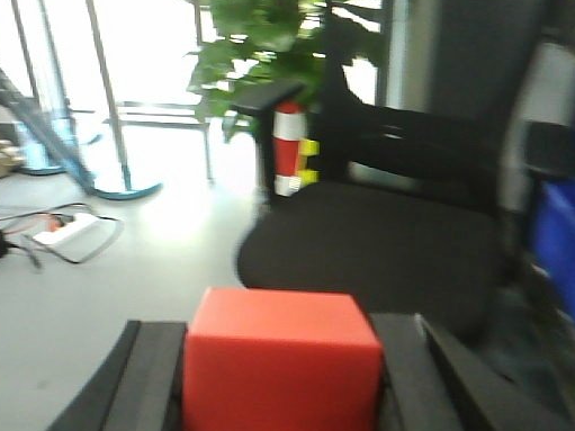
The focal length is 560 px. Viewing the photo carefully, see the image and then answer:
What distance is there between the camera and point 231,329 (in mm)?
89

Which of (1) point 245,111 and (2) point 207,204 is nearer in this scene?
(1) point 245,111

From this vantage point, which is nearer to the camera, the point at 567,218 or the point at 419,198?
the point at 567,218

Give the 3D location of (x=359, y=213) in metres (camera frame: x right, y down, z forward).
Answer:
(0.152, -0.005, 1.181)

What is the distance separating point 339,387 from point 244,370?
16 mm

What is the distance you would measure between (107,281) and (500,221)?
3.745 ft

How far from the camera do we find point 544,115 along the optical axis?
1377mm

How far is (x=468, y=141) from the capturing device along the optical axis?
117.4 centimetres

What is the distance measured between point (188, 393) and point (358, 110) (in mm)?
1216

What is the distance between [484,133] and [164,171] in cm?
154.3

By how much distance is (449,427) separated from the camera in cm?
8.1

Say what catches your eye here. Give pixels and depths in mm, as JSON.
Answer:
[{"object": "office chair", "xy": [389, 247], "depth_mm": 1070}, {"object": "magnetic block", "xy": [281, 392], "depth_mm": 90}]

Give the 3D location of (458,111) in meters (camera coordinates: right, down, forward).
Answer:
(0.363, -0.221, 1.193)

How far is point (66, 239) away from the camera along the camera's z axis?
1.895m

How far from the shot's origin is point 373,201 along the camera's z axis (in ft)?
4.037

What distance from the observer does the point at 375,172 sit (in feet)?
4.378

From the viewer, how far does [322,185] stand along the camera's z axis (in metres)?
1.303

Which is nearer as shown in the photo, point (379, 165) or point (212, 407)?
point (212, 407)
